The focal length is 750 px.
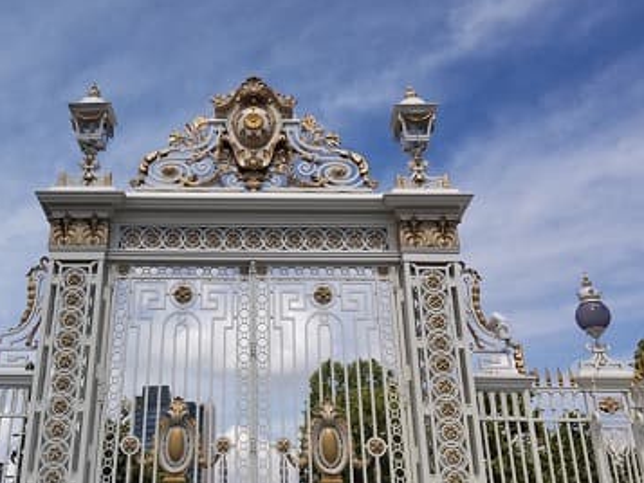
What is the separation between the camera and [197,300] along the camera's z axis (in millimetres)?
6774

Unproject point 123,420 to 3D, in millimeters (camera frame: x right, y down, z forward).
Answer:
(-1708, 1545, 6373)

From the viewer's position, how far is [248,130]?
7235 mm

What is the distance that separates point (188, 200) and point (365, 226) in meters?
1.69

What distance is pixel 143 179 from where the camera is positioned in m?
7.11

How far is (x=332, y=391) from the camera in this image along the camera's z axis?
20.9 feet

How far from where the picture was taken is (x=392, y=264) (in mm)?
7109

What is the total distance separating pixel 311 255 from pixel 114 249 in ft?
6.00

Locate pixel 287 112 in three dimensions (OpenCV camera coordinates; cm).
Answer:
(-34, -126, 737)

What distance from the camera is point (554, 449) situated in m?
9.48

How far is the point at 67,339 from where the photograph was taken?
647 cm

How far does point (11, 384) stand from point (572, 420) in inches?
192

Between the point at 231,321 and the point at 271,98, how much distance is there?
224cm

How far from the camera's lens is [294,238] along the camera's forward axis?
23.2 ft

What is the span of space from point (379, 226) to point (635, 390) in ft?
8.81

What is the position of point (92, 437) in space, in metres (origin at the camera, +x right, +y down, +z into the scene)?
(-1.94, 1.66, 6.24)

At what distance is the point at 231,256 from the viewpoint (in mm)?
6906

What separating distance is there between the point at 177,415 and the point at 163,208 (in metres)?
1.93
